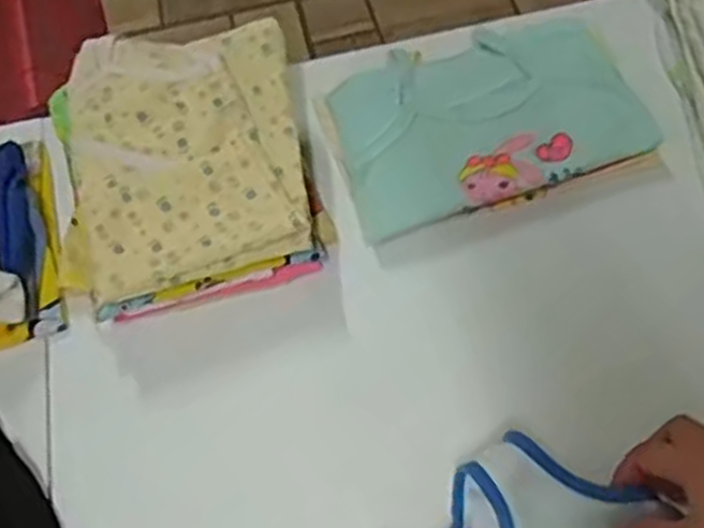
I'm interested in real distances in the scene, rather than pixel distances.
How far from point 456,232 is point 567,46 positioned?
0.623 feet

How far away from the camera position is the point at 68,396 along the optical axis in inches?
24.28

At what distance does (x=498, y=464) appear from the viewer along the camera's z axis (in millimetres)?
533

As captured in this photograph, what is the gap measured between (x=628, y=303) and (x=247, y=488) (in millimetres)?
325

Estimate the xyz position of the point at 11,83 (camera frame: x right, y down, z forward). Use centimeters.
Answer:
(-71.3, -37.9, 178.3)

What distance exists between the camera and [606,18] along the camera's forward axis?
2.427 ft

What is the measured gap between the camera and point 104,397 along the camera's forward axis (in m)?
0.611

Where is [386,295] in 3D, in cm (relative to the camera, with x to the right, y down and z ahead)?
(2.7, 2.5, 64.7)

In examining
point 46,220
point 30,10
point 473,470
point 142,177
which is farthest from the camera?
point 30,10

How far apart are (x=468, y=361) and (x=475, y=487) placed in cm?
12.8

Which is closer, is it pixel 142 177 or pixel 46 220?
pixel 142 177

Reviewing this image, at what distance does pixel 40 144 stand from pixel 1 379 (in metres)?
0.221

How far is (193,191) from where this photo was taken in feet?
1.976

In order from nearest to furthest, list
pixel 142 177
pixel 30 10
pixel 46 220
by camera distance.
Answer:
pixel 142 177
pixel 46 220
pixel 30 10

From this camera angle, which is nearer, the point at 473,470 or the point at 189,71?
the point at 473,470

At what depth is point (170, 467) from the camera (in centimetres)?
59.9

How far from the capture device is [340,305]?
635mm

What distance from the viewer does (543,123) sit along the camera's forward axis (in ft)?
2.192

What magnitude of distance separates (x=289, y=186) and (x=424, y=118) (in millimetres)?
143

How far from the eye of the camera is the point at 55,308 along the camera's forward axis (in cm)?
65.1

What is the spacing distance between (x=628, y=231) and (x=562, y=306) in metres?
0.079

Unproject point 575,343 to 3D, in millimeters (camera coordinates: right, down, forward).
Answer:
(177, 63, 654)
